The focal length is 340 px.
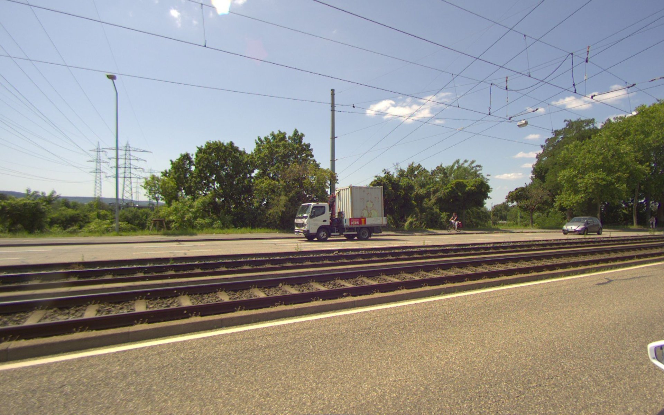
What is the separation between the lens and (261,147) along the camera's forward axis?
32.9 m

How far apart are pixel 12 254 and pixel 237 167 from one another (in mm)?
17346

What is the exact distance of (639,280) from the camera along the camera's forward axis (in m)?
7.54

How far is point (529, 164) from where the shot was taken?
63641 millimetres

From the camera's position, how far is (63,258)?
32.9 ft

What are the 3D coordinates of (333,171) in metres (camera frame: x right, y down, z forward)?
(-0.06, -3.09, 28.25)

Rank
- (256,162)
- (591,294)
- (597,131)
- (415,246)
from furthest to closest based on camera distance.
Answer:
(597,131)
(256,162)
(415,246)
(591,294)

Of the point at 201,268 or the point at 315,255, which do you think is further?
the point at 315,255

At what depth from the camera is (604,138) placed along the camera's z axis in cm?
4343

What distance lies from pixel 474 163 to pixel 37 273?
185 ft

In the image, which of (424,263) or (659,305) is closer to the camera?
(659,305)

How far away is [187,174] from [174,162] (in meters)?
1.74

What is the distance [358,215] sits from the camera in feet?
68.3

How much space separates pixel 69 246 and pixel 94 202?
11190mm

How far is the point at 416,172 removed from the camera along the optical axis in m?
41.0

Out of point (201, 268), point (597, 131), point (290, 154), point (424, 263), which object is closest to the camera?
point (201, 268)

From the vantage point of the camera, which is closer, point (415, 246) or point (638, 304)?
point (638, 304)

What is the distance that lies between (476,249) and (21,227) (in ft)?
76.0

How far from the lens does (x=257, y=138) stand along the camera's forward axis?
106 feet

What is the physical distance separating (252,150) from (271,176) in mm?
2859

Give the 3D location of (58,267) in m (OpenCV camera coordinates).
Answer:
(-6.73, 1.35, 8.31)

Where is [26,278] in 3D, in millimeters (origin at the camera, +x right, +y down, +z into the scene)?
(-6862, 1477, 7593)

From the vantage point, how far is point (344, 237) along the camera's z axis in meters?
20.1
